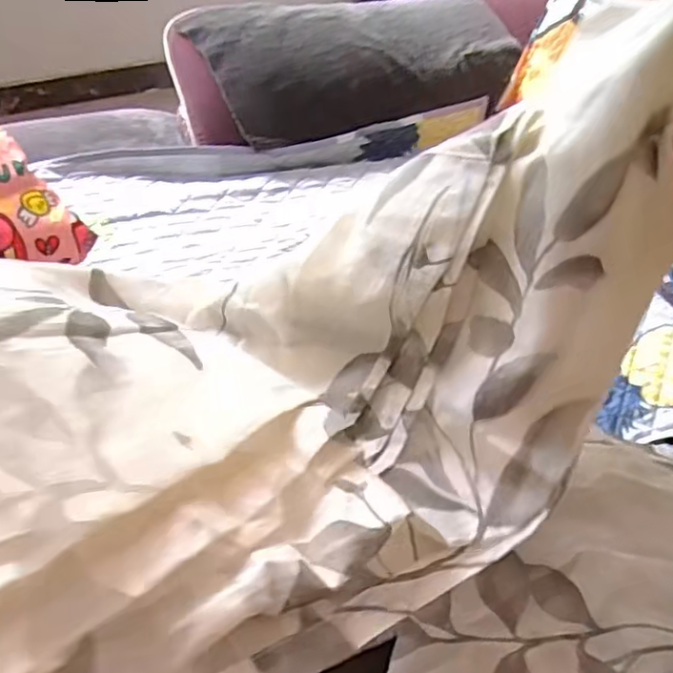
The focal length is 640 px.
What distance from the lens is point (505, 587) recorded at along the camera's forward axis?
0.47 metres

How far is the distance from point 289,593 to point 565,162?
32.8 centimetres

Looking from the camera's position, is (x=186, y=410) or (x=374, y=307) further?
(x=374, y=307)

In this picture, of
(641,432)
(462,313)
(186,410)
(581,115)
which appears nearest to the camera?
(186,410)

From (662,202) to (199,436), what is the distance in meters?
0.35

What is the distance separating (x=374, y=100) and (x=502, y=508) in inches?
32.26

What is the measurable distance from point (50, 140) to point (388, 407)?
84.8cm

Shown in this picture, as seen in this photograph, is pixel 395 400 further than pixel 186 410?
Yes

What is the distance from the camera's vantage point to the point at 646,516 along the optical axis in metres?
0.49

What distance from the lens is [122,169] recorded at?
981mm

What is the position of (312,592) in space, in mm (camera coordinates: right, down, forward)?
(-13, 137, 339)

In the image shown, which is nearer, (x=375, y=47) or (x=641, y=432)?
(x=641, y=432)

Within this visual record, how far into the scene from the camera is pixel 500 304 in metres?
0.47

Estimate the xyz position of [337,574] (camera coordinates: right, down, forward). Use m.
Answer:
(0.001, 0.130, 0.347)

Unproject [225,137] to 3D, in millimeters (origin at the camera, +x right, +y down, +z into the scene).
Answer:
(-179, -319, 1028)

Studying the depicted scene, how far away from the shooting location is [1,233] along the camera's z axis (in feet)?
2.29

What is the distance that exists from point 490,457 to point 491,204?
7.28 inches

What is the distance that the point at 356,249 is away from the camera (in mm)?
511

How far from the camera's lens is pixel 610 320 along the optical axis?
46.4 centimetres

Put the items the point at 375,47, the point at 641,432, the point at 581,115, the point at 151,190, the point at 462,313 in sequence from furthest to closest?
the point at 375,47
the point at 151,190
the point at 641,432
the point at 462,313
the point at 581,115

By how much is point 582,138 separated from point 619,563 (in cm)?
30.2

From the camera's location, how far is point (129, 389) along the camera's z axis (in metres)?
0.39

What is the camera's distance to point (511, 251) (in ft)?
1.53
